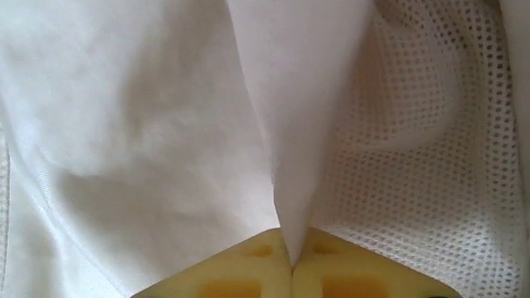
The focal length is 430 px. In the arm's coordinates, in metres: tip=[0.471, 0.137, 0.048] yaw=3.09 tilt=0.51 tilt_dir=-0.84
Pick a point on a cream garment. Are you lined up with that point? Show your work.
Cream garment: pixel (175, 11)
Going straight down, the gripper lands at: (328, 203)
Error right in the picture ≈ -0.051 m
Error up in the picture ≈ 0.056 m
Picture right, in the arm's axes = (cos(yaw), sin(yaw)) = (cos(3.09), sin(3.09)) = (-0.999, 0.052)
Picture up, in the arm's axes = (-sin(yaw), cos(yaw)) = (-0.052, -0.999)
Move = error right × picture right + error up × picture up = -0.051 × (-0.999, 0.052) + 0.056 × (-0.052, -0.999) = (0.048, -0.059) m
New position = tip + move = (0.471, 0.137) + (0.048, -0.059) = (0.519, 0.078) m
Length of the move = √(0.048² + (-0.059)²) = 0.076 m
Lined up (within 0.02 m)? 0.076 ≥ 0.02, so no
